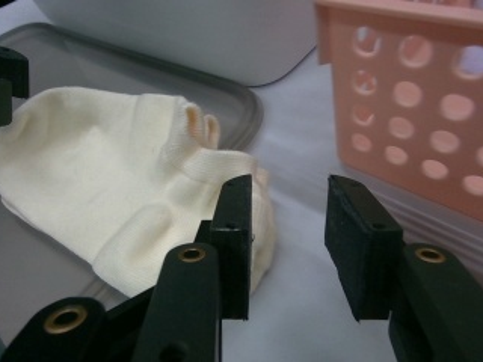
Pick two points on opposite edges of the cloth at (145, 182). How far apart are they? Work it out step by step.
Physical size ≈ 7.7 cm
Opposite edges: (88, 260), (200, 109)
Size in the image = √((200 - 88)² + (260 - 109)²) = 188 px
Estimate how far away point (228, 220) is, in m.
0.075
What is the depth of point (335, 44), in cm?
10.8
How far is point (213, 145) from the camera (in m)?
0.139
